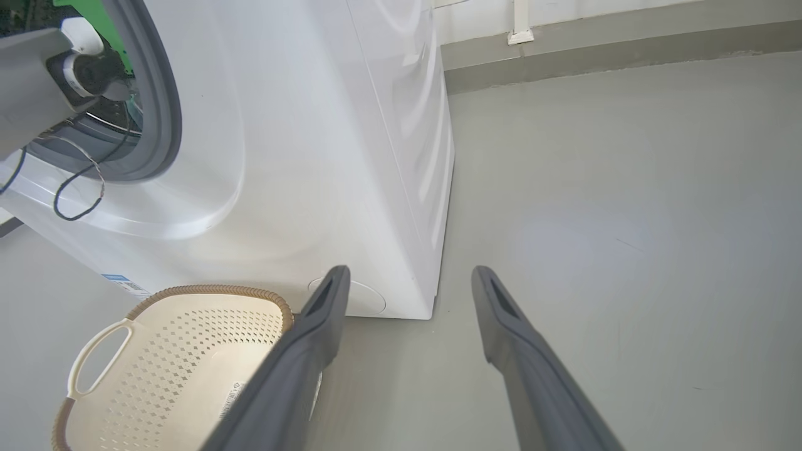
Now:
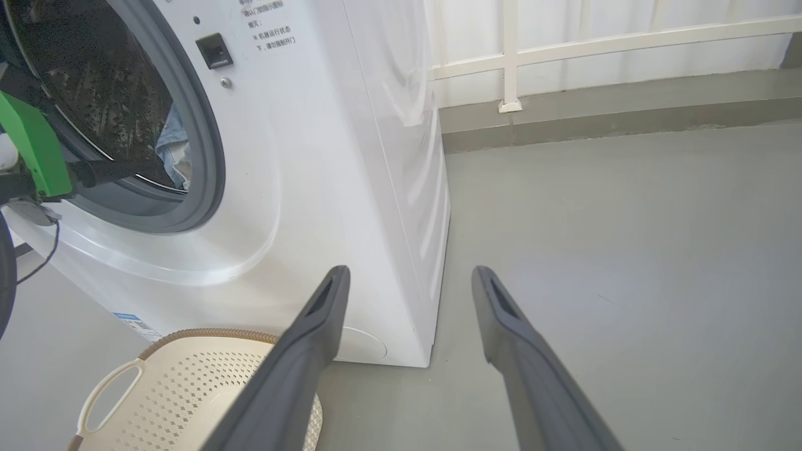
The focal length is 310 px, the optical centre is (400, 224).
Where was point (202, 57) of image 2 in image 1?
out of view
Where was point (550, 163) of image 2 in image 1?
[565, 100]
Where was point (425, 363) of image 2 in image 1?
[427, 315]
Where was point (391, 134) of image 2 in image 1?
[376, 42]
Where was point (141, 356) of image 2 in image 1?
[129, 316]
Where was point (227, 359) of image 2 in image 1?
[221, 317]
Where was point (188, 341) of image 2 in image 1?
[177, 299]
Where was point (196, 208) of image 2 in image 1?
[153, 152]
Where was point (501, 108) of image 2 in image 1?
[510, 38]
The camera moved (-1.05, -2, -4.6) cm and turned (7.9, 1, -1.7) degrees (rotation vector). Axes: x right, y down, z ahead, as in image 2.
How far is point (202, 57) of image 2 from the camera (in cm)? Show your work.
In image 1: out of view, so can't triangulate
Depth ≈ 21.9 cm
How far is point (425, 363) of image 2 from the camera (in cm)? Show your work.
In image 1: (427, 315)
Lens distortion: small
Without the rotation = (427, 315) rotated by (-7.9, -1, 1.7) degrees = (419, 364)
Parallax in x = 419 - 425 = -6 px, too small to triangulate
Depth ≈ 42.3 cm
